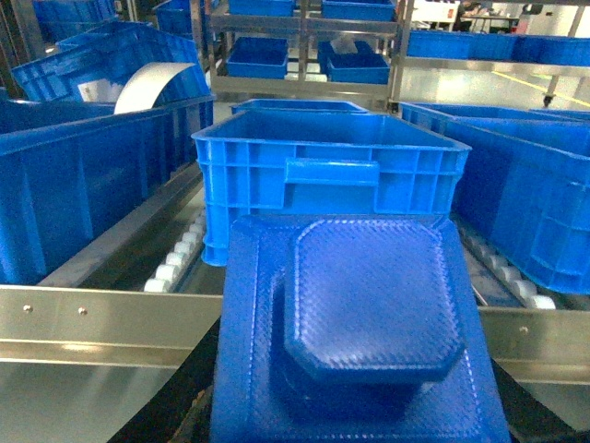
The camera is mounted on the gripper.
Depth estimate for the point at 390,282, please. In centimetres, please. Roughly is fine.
Its depth is about 6 centimetres.
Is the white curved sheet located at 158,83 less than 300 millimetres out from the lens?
no
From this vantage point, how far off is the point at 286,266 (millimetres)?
61 millimetres.
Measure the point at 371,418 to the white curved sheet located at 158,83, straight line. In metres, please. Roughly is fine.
0.80 metres or so.
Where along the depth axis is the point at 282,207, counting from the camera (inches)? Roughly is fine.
Maybe 17 inches.
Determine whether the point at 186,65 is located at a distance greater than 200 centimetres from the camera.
no
